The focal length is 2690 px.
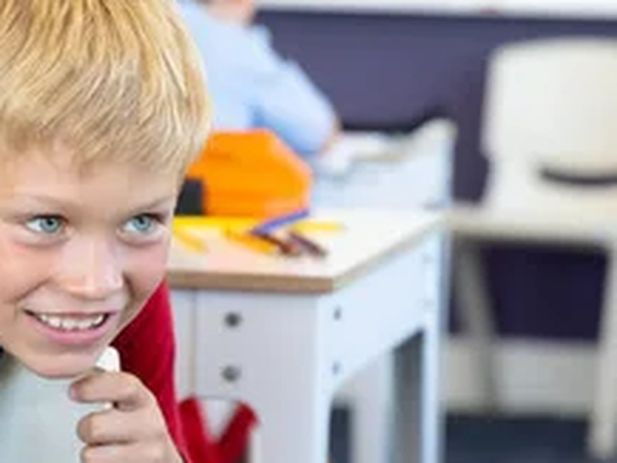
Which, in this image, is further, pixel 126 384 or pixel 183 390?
pixel 183 390

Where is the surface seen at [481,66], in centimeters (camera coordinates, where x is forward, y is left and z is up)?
(629, -40, 38)

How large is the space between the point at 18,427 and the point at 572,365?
4.76 metres

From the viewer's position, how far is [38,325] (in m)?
1.64

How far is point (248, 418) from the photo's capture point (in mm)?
3312

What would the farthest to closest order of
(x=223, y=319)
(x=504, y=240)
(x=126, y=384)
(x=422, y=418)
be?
(x=504, y=240), (x=422, y=418), (x=223, y=319), (x=126, y=384)

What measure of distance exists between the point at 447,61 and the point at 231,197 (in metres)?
3.49

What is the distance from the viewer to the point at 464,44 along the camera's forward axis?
6.29m

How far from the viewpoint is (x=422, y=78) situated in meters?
6.32

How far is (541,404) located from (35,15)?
15.4 ft

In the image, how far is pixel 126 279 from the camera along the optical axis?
1.67 meters

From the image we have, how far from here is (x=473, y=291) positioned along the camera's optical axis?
6.07 metres

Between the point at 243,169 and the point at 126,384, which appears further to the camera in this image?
the point at 243,169

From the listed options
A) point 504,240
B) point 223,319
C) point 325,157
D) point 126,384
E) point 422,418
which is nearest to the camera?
point 126,384

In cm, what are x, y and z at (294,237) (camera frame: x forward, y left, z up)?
(257, 1, -1)

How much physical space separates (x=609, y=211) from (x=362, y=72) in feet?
2.38

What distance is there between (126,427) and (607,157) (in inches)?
180

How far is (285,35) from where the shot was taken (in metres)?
6.29

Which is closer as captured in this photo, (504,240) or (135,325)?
(135,325)

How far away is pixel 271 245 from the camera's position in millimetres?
2590

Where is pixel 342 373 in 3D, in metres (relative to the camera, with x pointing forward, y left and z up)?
(2.51, -0.03, -0.13)

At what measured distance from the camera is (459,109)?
6.33 meters

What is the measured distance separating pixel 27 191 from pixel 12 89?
64 mm
